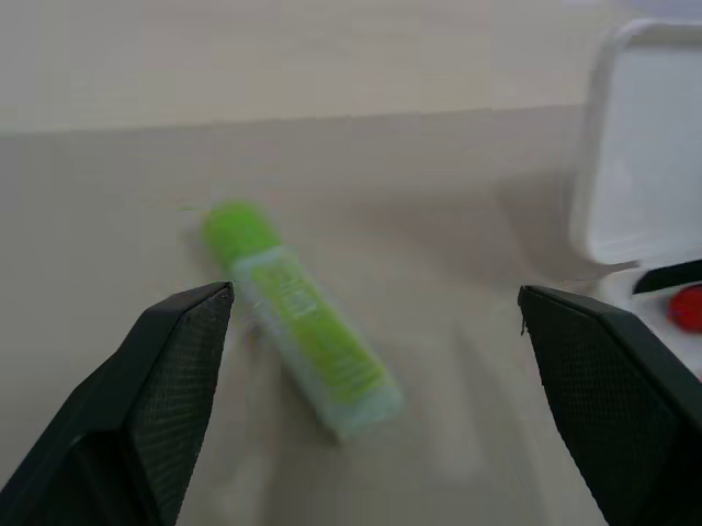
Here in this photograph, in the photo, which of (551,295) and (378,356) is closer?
(551,295)

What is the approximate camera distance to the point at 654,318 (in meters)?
0.182

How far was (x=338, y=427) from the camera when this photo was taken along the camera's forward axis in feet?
0.427

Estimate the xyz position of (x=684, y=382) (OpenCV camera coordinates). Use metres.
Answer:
(0.048, 0.017, 0.060)

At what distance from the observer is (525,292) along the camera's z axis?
0.101m

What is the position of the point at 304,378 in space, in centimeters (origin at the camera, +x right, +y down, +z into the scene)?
(-1.5, 3.8, 14.1)

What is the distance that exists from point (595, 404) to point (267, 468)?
90 mm

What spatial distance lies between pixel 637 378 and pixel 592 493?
2.5 cm

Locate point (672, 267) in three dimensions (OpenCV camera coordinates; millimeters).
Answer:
(140, 2, 184)

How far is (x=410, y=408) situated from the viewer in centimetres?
14.5

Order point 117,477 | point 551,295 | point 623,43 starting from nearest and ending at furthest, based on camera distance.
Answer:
point 117,477
point 551,295
point 623,43

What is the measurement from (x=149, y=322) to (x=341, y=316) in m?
0.094

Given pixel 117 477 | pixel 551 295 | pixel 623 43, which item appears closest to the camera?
pixel 117 477

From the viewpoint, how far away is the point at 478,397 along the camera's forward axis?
149 millimetres

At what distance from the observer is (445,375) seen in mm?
154

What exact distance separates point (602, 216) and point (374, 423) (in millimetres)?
121

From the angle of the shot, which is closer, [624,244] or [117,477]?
[117,477]

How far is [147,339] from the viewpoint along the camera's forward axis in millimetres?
68

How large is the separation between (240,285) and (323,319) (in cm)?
4.1

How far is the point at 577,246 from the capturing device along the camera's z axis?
17.4 cm

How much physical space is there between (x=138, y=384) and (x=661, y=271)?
20.7 centimetres

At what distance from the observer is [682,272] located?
186 millimetres

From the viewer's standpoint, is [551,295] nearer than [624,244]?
Yes
